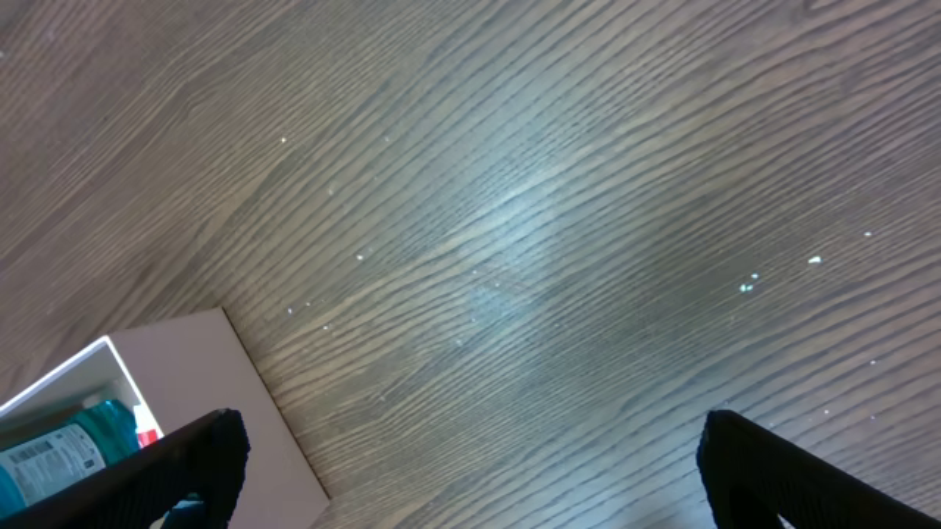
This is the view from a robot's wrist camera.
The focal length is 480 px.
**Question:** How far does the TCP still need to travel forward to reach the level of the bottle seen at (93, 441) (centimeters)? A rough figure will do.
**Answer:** Still 22 cm.

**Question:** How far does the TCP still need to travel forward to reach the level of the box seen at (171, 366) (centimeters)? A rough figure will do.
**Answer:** Still 19 cm.

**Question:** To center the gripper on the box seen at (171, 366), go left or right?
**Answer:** Should be left.

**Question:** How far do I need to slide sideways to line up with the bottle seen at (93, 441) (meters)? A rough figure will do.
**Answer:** 0.31 m left, roughly.

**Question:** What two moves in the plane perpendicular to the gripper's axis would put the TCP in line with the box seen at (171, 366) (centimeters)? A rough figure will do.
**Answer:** The gripper should go 20 cm left and 13 cm down.

